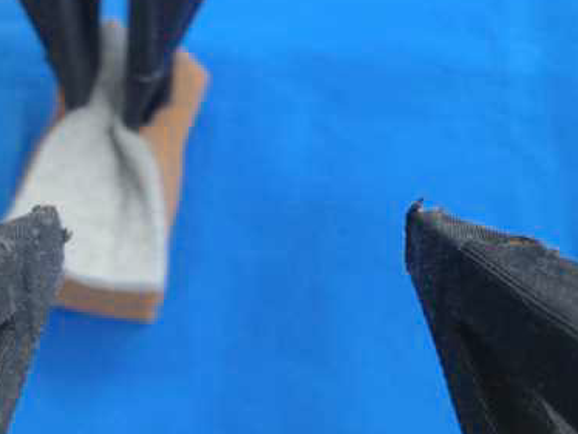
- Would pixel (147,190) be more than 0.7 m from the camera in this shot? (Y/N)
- N
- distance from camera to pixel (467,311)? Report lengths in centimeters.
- 13.7 cm
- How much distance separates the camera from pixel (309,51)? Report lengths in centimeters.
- 41.1 cm
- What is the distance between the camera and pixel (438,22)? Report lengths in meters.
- 0.419 m
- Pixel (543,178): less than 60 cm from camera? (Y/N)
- Y
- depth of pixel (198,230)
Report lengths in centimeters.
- 37.4 cm
